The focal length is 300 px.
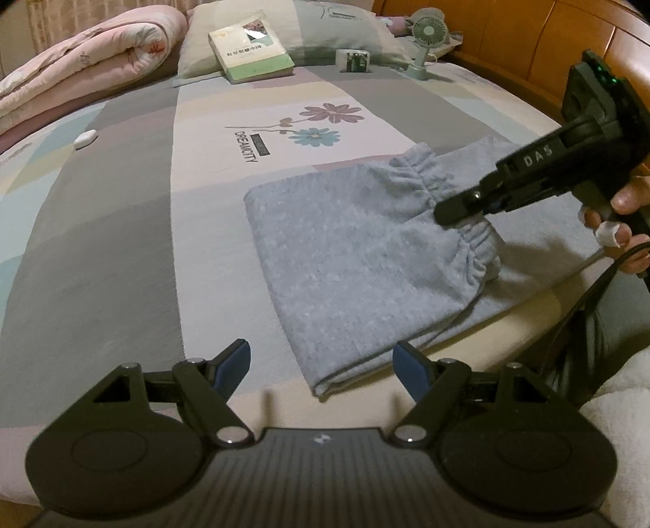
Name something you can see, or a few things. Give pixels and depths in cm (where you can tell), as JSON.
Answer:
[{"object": "grey garment", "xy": [358, 260], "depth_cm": 24.9}, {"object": "small box", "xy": [352, 61], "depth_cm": 64.3}, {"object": "mini fan", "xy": [427, 36], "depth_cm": 61.0}, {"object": "rolled pink quilt", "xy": [81, 73]}, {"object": "wooden headboard", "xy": [528, 48]}, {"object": "patchwork bedsheet", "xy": [121, 227], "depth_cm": 27.4}]

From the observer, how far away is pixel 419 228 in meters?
0.240

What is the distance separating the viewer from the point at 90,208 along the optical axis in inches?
11.70

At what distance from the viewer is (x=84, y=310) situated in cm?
20.9

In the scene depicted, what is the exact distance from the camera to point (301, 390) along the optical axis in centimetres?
18.5

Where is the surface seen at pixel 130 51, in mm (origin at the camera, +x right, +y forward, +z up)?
(-578, 583, 671)

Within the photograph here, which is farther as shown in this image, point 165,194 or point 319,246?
point 165,194

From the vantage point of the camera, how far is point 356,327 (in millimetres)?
208

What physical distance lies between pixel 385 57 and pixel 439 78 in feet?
0.584

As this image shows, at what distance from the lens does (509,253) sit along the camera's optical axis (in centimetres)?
26.5

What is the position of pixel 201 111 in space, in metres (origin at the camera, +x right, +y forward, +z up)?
(-0.228, 0.479, 0.306)

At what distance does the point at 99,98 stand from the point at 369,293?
1028 millimetres

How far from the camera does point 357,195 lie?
27.6cm

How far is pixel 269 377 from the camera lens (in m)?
0.188

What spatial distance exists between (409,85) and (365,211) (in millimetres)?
578

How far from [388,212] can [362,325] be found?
111mm

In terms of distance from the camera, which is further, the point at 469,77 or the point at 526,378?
the point at 469,77

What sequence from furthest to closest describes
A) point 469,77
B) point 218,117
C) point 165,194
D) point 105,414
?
point 469,77
point 218,117
point 165,194
point 105,414
